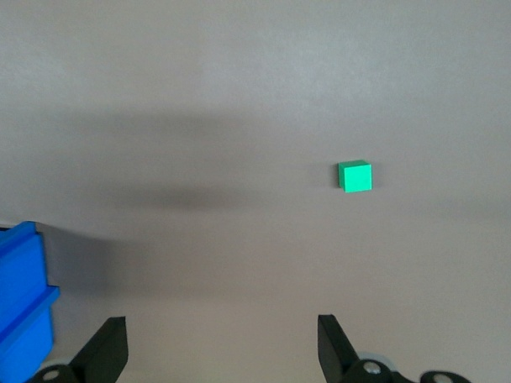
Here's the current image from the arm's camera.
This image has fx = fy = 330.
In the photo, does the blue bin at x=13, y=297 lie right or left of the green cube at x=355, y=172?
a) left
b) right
a)
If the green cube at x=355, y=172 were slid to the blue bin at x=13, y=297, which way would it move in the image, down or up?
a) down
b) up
a)
